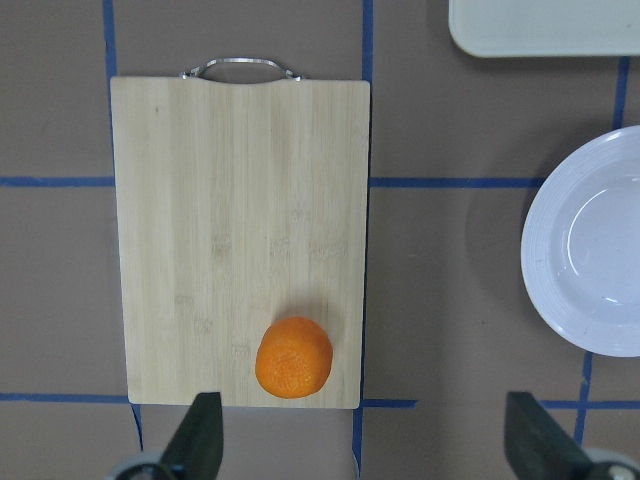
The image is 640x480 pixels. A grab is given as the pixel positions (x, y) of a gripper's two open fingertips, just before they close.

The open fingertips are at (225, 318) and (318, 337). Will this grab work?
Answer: No

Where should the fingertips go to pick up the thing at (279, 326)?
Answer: [[248, 347], [341, 364]]

